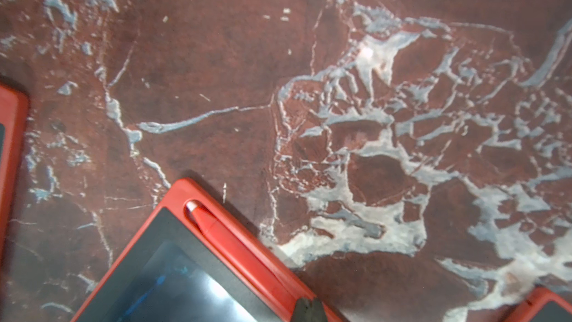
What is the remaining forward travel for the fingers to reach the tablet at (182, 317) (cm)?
0.6 centimetres
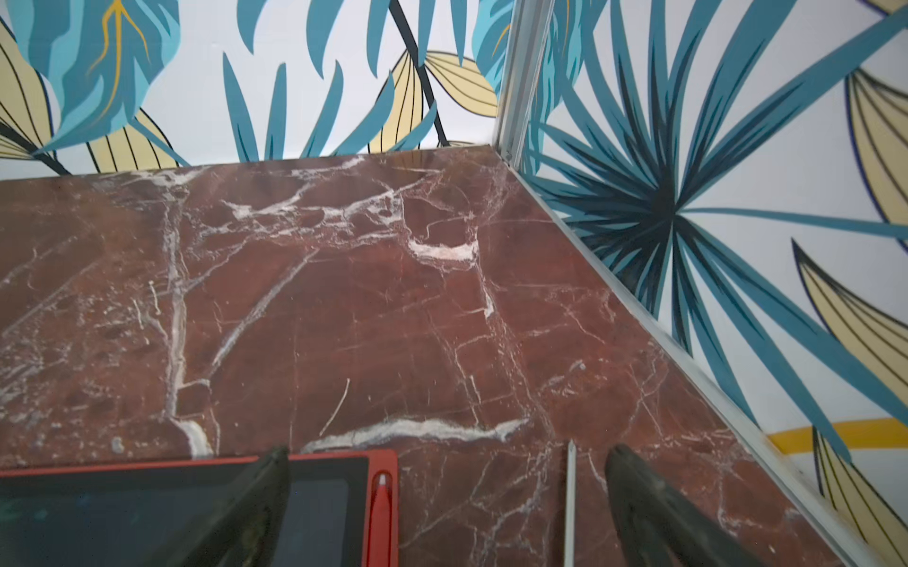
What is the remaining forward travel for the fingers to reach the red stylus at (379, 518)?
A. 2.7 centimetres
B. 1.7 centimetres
A. 2.7 centimetres
